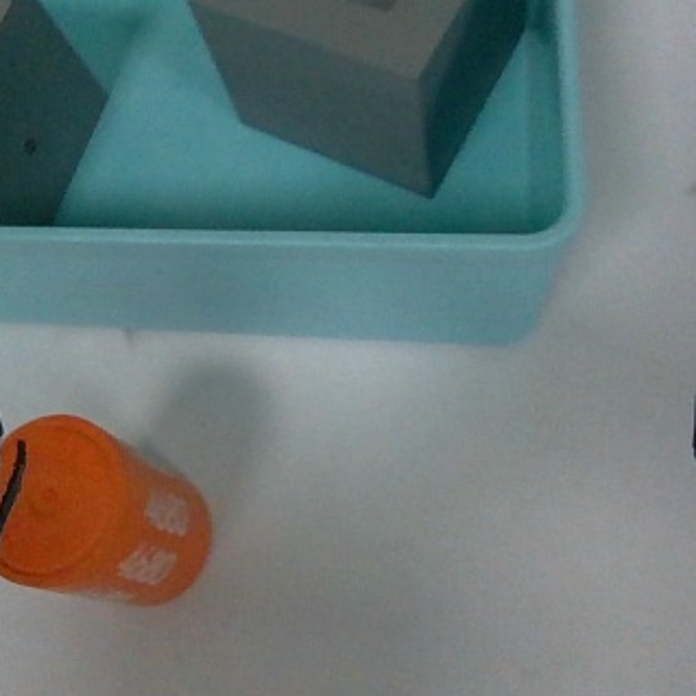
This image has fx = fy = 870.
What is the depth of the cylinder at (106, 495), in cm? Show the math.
Physical size: about 4.4 cm
Endpoints: (92, 595), (115, 440)
Size in the image = sqrt((115 - 92)^2 + (595 - 440)^2) = 157 px
Distance from the camera = focal length * physical size / size in the image = 870 * 4.4 / 157 = 24.4 cm
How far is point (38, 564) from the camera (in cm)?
22.5
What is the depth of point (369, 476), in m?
0.30
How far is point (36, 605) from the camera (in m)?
0.30
